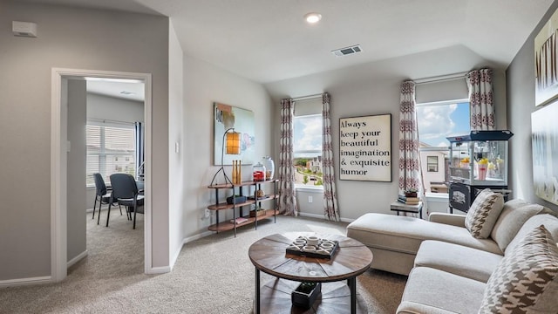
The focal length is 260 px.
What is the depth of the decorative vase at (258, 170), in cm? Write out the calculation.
Endpoints: (258, 162), (258, 181)
True span: about 32.4 cm
Apparent span = 181 - 162 = 19 px
Distance = focal length * true span / apparent span = 260 * 32.4 / 19 = 443.4 cm
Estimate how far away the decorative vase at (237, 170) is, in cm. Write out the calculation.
Endpoints: (236, 159), (236, 184)
True span: about 38.8 cm
Apparent span = 184 - 159 = 25 px
Distance = focal length * true span / apparent span = 260 * 38.8 / 25 = 403.5 cm
